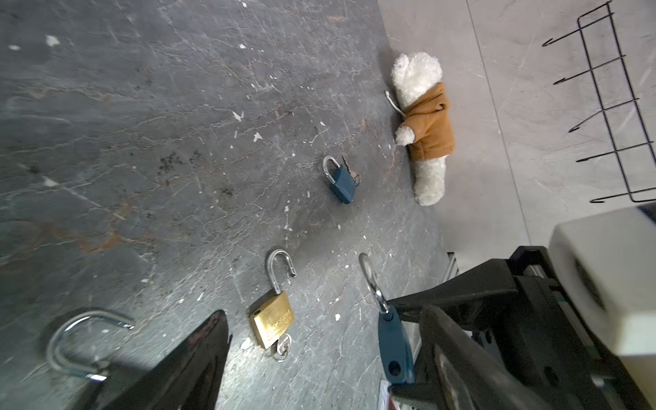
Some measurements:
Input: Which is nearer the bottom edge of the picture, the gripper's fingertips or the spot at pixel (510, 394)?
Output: the spot at pixel (510, 394)
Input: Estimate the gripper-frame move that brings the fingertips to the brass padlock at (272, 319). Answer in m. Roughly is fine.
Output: left 0.04 meters, down 0.08 meters, forward 0.07 meters
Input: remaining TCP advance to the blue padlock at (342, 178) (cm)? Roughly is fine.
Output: 21 centimeters
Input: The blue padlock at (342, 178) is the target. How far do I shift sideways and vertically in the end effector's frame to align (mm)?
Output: right 23 millimeters, down 29 millimeters
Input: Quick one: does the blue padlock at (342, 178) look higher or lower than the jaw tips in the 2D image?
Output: higher
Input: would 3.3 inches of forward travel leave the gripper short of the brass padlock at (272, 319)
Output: no
